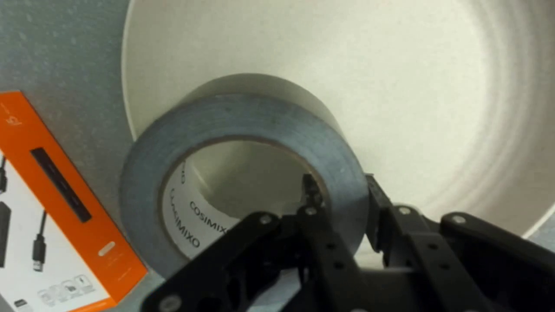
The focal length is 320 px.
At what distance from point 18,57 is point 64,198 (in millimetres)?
117

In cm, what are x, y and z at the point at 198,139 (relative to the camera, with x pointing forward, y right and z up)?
(13.4, -3.4, 0.8)

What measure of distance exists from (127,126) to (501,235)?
246 millimetres

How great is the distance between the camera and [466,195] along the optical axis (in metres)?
0.196

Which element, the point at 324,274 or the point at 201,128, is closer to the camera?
the point at 324,274

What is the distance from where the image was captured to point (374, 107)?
19.2cm

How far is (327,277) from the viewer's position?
0.275 ft

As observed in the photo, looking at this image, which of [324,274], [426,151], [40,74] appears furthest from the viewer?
[40,74]

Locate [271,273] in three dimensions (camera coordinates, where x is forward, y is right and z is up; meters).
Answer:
(0.121, -0.003, -0.044)

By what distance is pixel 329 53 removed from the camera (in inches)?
7.40

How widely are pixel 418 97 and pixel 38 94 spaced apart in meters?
0.288

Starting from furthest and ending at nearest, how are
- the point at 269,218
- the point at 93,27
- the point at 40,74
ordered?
the point at 40,74, the point at 93,27, the point at 269,218

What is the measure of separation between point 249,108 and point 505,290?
0.359 feet

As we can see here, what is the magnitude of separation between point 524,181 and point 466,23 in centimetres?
9.6

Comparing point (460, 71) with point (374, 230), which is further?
point (460, 71)

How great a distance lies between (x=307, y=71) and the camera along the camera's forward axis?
194 mm

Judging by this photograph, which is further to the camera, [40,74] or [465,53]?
[40,74]

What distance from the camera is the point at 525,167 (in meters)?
0.182

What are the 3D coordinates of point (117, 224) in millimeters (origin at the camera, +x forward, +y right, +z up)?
(289, -147, -61)

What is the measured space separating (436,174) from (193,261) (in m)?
0.161

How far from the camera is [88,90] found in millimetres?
247

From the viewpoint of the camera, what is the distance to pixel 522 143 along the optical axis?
180 mm

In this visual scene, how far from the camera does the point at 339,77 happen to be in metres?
0.191
